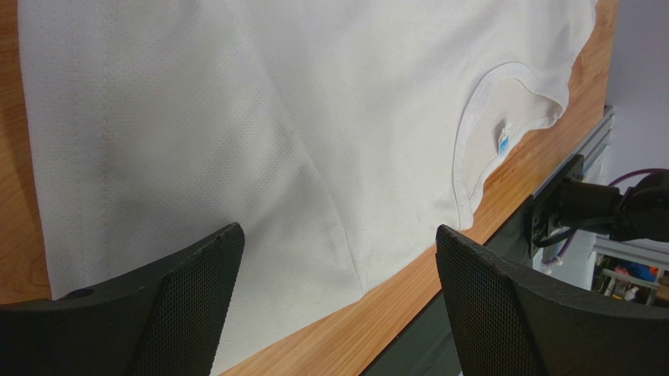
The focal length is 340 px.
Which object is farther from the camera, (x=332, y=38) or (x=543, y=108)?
(x=543, y=108)

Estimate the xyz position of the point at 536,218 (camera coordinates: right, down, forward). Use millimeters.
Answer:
(238, 33, 407)

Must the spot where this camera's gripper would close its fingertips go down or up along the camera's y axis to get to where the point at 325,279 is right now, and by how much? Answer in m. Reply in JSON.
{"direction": "down", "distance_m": 0.031}

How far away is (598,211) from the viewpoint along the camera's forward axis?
410mm

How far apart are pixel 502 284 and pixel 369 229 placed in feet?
0.414

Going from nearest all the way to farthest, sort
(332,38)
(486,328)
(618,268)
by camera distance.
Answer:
1. (486,328)
2. (332,38)
3. (618,268)

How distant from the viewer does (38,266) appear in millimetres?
108

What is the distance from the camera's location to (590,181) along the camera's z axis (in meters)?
0.591

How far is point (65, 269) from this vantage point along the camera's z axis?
0.112 m

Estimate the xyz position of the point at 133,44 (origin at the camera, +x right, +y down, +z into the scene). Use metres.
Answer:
(-0.069, -0.049, 0.112)

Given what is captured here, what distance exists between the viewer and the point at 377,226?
0.218 m

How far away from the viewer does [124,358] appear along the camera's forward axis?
0.069 metres

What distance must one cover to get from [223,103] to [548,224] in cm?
43.2

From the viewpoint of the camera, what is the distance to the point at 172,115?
124 millimetres

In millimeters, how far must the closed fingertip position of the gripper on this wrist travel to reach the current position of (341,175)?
47

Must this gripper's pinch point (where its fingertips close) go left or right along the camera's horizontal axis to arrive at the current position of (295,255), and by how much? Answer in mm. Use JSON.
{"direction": "left", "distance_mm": 22}

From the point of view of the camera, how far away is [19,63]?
3.79 inches

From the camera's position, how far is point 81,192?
111 millimetres

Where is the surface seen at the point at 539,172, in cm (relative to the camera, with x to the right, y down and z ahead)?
(24.4, -2.4, 41.2)

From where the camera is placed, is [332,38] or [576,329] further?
[332,38]

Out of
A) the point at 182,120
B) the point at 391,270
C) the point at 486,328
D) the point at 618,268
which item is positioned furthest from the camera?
the point at 618,268

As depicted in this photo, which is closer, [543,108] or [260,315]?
[260,315]

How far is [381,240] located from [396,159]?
0.054m

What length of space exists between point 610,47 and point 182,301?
69.1 cm

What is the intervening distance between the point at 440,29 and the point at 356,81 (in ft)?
0.276

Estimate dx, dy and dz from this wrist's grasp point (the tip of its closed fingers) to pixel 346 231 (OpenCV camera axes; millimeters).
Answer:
(5, 4, 48)

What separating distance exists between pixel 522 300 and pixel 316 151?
0.386 feet
